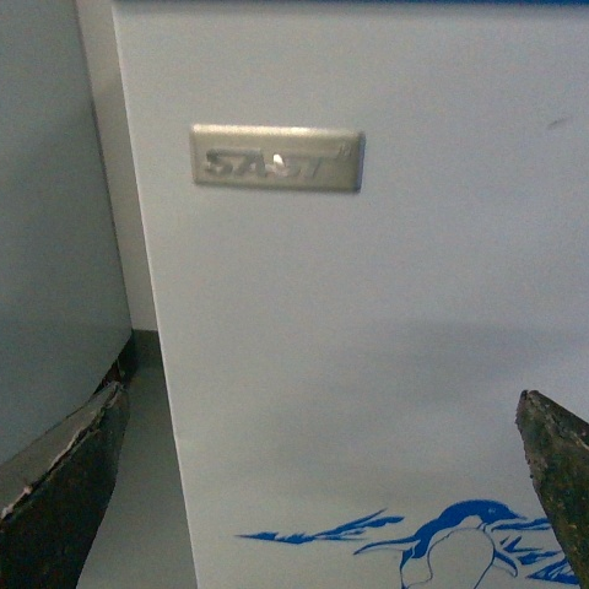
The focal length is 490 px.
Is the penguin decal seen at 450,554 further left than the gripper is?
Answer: no
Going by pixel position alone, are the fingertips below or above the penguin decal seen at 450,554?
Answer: above
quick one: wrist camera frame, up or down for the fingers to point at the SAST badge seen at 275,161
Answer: up
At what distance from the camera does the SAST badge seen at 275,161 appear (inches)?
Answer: 8.2
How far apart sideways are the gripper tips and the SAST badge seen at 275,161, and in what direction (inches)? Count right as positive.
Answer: -0.4
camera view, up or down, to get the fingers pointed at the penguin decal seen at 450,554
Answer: down
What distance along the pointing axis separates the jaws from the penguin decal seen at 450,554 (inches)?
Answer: 4.6
